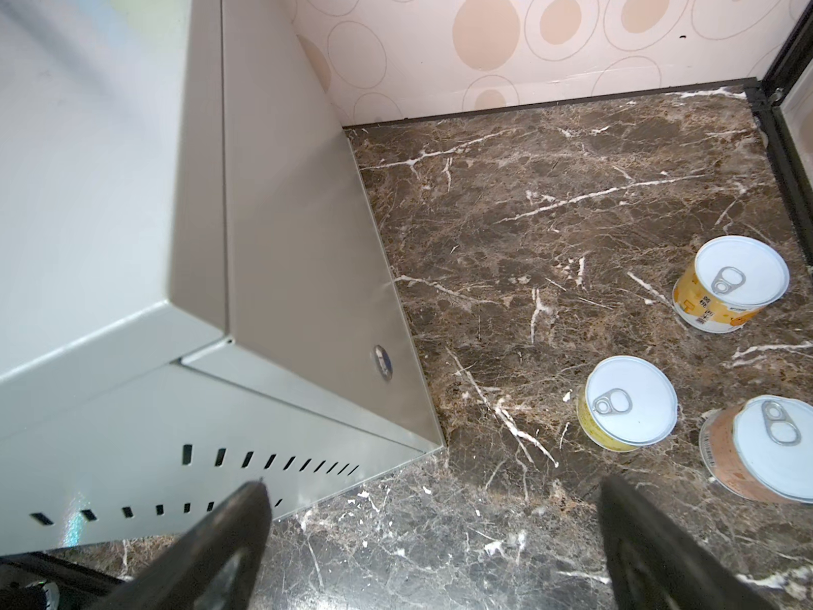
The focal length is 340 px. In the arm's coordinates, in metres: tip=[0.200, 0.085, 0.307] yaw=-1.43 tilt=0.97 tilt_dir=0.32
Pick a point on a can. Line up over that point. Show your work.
Can: pixel (736, 276)
Spot straight below the gripper: (500, 495)
Error right in the picture ≈ 0.249 m
Error up in the picture ≈ 0.176 m
Picture right, in the arm's axes = (cos(yaw), sin(yaw)) = (cos(-1.43), sin(-1.43)) = (0.140, -0.990)
Picture up, in the arm's axes = (-sin(yaw), cos(yaw)) = (0.990, 0.140)
Move = error right · picture right + error up · picture up = 0.249 · (0.140, -0.990) + 0.176 · (0.990, 0.140) = (0.209, -0.222) m
Target = tip + move = (0.200, 0.085) + (0.209, -0.222) = (0.409, -0.137) m
Distance to move = √(0.209² + (-0.222)²) = 0.305 m
Lined up to begin with (within 0.02 m)? 0.305 ≥ 0.02, so no
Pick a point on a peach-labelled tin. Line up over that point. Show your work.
Peach-labelled tin: pixel (777, 454)
Spot straight below the gripper: (500, 495)
Error right in the picture ≈ 0.223 m
Error up in the picture ≈ 0.026 m
Picture right, in the arm's axes = (cos(yaw), sin(yaw)) = (cos(-1.43), sin(-1.43)) = (0.140, -0.990)
Picture up, in the arm's axes = (-sin(yaw), cos(yaw)) = (0.990, 0.140)
Move = error right · picture right + error up · picture up = 0.223 · (0.140, -0.990) + 0.026 · (0.990, 0.140) = (0.057, -0.217) m
Target = tip + move = (0.200, 0.085) + (0.057, -0.217) = (0.257, -0.132) m
Distance to move = √(0.057² + (-0.217)²) = 0.224 m
Lined up to begin with (within 0.02 m)? 0.224 ≥ 0.02, so no
